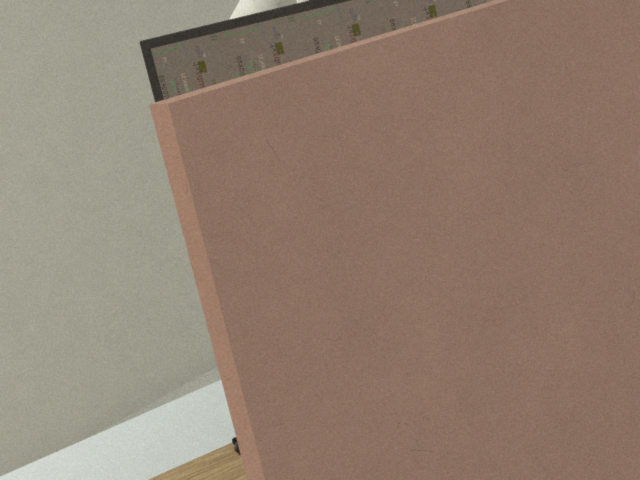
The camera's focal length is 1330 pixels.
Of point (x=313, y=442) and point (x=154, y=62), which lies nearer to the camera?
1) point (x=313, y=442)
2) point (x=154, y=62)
1)
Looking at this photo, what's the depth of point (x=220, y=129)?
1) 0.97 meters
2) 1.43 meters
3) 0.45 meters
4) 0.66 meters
4)
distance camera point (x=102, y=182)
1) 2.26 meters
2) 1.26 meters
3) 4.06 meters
3)
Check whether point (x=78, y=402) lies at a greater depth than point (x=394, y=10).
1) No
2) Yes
2)
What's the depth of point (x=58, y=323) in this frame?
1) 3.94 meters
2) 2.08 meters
1)
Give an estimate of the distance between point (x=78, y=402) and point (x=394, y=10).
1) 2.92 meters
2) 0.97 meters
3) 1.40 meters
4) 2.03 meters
1)
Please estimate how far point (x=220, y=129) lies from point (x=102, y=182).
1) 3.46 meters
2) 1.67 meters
1)
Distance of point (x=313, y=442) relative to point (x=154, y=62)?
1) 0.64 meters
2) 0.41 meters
1)
